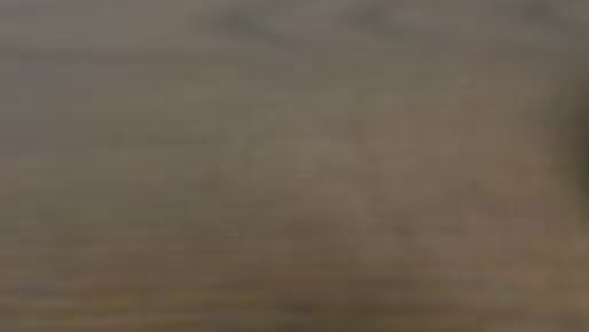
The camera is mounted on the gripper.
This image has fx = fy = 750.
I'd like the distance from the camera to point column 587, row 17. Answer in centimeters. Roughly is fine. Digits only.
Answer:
49
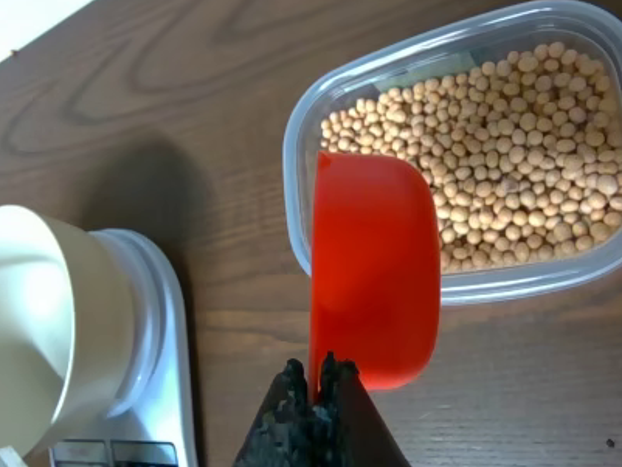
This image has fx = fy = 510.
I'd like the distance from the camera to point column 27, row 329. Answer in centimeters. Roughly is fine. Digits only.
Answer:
40
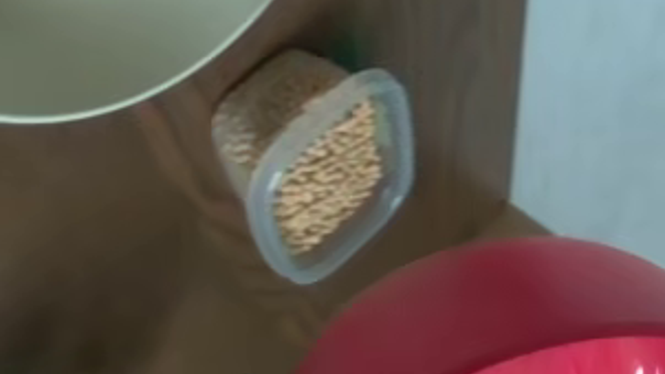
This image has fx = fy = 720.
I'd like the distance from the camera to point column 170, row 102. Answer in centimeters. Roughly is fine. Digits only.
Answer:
39
